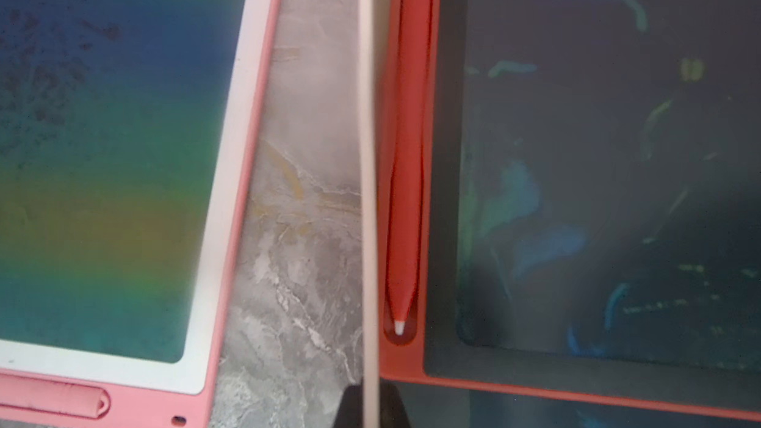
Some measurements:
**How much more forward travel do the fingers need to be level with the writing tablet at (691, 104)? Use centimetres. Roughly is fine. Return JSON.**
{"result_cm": 6}

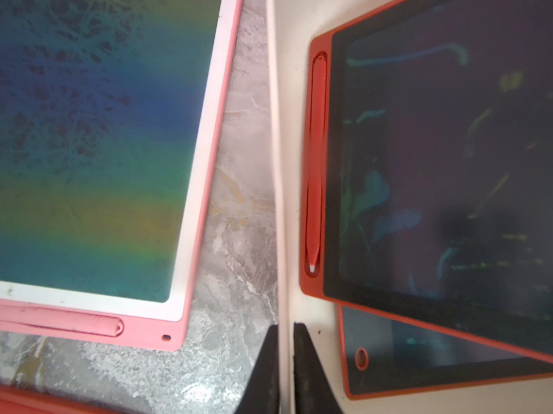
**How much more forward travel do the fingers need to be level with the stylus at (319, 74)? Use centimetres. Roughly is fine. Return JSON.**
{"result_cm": 8}

